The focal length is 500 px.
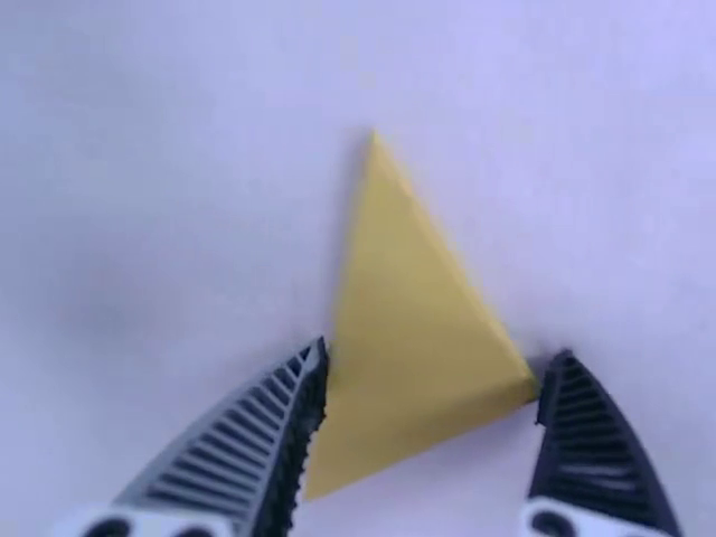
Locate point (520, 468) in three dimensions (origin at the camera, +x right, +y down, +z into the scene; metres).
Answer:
(0.042, 0.052, 0.131)

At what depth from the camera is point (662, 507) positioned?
0.08 meters

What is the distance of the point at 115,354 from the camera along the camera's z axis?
0.470 feet

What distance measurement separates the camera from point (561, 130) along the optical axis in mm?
101

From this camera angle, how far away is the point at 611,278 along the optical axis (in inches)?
4.33

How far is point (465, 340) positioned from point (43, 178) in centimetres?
11.2

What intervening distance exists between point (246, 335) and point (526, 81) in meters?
0.09

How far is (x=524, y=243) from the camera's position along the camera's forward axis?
0.11 m

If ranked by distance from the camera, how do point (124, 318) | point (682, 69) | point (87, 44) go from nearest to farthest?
point (682, 69) < point (87, 44) < point (124, 318)

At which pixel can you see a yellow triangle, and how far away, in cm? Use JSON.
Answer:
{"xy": [414, 324], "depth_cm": 11.8}

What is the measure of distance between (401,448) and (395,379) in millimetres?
20

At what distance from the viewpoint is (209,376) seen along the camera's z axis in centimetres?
14.0

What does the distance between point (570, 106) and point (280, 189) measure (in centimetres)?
6.4

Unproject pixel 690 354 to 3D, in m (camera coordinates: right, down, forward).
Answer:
(0.074, 0.019, 0.112)

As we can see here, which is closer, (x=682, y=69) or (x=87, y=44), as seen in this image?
(x=682, y=69)

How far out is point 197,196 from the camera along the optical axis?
122 mm

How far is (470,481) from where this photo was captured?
0.14 m

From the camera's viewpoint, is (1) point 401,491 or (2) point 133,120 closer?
(2) point 133,120
